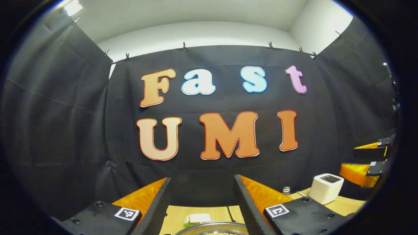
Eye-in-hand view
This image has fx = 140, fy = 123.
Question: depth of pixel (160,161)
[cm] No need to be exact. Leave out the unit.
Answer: 75

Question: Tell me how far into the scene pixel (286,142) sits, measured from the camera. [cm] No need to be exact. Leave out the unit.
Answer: 72

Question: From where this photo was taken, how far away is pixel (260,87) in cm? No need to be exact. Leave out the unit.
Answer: 82

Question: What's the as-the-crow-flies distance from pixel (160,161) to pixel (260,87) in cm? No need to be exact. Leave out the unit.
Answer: 83

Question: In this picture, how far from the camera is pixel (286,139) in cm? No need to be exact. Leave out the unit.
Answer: 73

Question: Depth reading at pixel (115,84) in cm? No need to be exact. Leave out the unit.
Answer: 84

